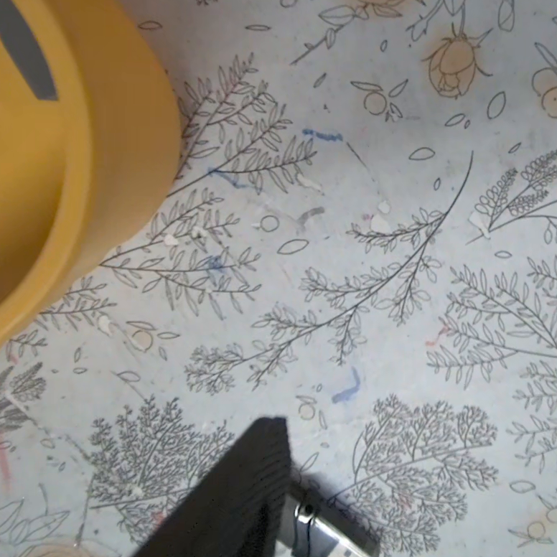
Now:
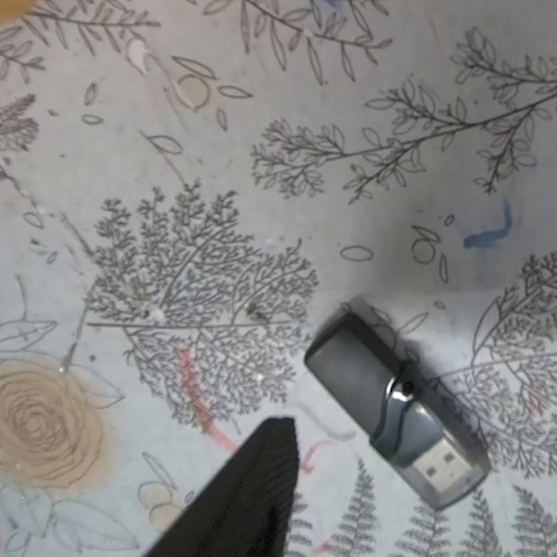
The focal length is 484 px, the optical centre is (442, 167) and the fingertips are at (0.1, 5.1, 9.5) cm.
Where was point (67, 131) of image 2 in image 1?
[65, 381]
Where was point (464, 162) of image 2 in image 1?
[321, 349]
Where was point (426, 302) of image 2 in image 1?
[315, 445]
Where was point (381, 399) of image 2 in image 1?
[292, 521]
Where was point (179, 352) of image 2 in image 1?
[155, 514]
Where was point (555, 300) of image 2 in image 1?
[400, 426]
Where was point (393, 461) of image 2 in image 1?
out of view
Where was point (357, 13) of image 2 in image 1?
[237, 273]
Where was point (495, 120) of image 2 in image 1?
[335, 319]
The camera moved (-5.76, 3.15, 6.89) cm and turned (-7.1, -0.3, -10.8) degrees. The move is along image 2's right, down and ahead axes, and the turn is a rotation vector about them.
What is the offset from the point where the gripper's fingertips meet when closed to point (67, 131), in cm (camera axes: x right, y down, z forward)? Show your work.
In image 1: (65, 381)
Lens distortion: small, but non-square pixels can throw off triangulation
Depth by eye ≈ 11.5 cm
Right of the camera = (x - centre x) × depth / focal length = (67 - 442) × 11.5 / 484 = -8.9 cm
Down from the camera = (y - centre y) × depth / focal length = (131 - 167) × 11.5 / 484 = -0.9 cm
From the fingertips = (right, down, depth) - fingertips = (-8.9, -0.9, 11.5) - (0.1, 5.1, 9.5) = (-9.0, -6.0, 2.0) cm
Between the fingers? no
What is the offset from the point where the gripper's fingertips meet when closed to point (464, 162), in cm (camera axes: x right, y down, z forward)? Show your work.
In image 1: (321, 349)
Lens distortion: small
With the camera's turn undone = (321, 349) rotated by (7.1, 0.3, 10.8) degrees = (303, 259)
Shift in x = 303 - 464 = -161 px
Pixels from centre = 303 - 442 = -139 px
Depth = (focal length × move right - pixels from centre × move ahead) / shift = (484 × (-5.76) - (-139) × 6.89) / (-161) = (-2787.84 - (-957.71)) / (-161) = -1830.13 / (-161) = 11.4 cm
Right of the camera = (x - centre x) × depth / focal length = (464 - 442) × 11.4 / 484 = 0.5 cm
Down from the camera = (y - centre y) × depth / focal length = (162 - 167) × 11.4 / 484 = -0.1 cm
From the fingertips = (right, down, depth) - fingertips = (0.5, -0.1, 11.4) - (0.1, 5.1, 9.5) = (0.4, -5.2, 1.9) cm
Between the fingers? no
